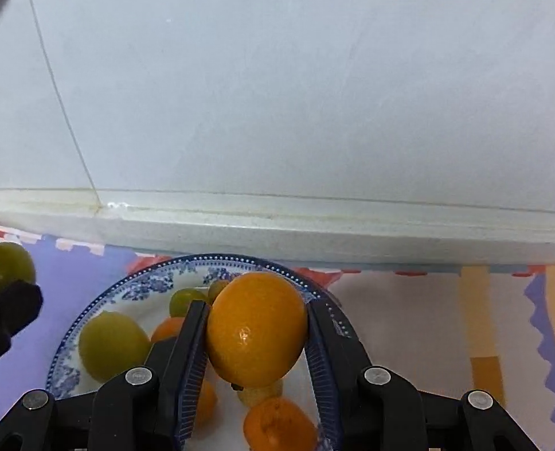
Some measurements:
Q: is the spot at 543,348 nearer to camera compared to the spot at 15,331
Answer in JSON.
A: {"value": false}
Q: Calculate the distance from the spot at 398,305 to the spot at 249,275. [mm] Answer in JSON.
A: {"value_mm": 167}
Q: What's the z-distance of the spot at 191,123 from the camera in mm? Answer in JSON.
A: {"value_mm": 225}
